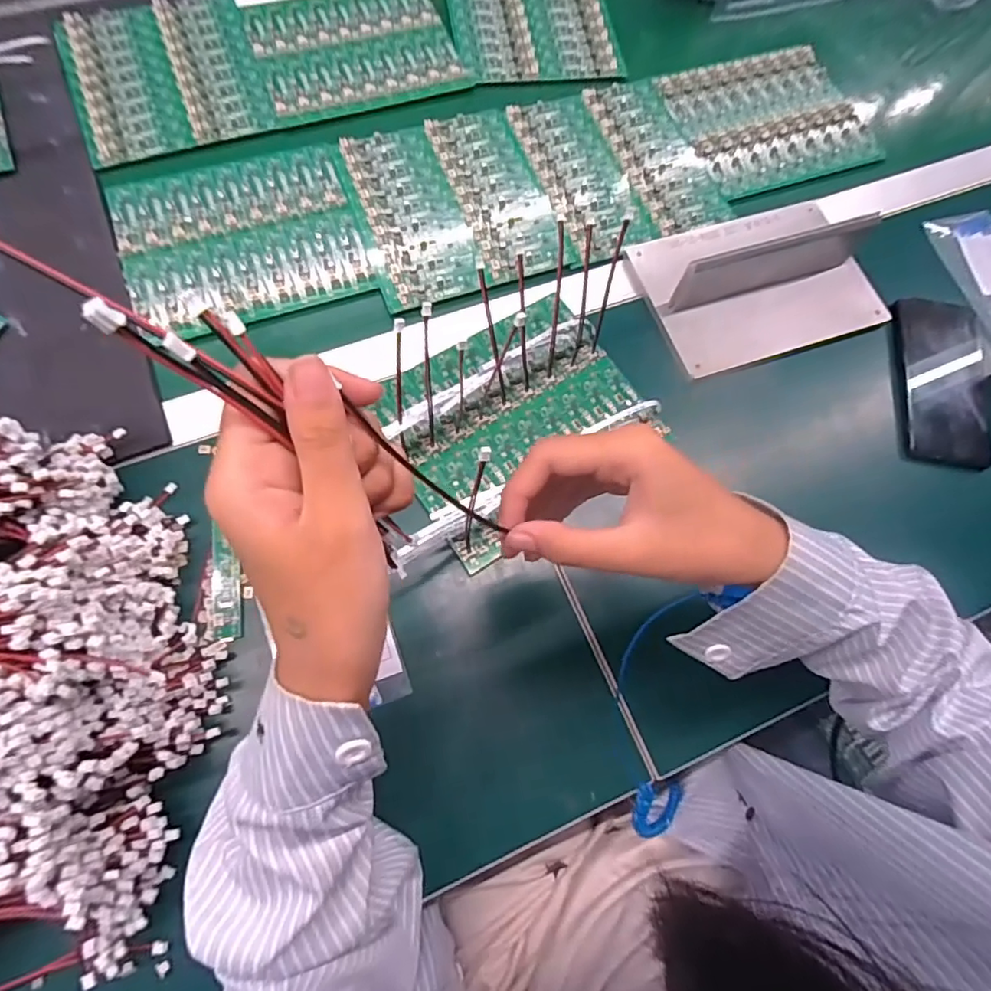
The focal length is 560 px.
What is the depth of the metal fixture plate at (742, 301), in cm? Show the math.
Endpoints: (636, 284), (880, 219)
Real span ≈ 21.7 cm
Span in the image = √((880 − 636)² + (284 − 219)²) = 253 px
Distance from the camera = focal length × real span / span in the image = 560 × 21.7 / 253 = 48.0 cm
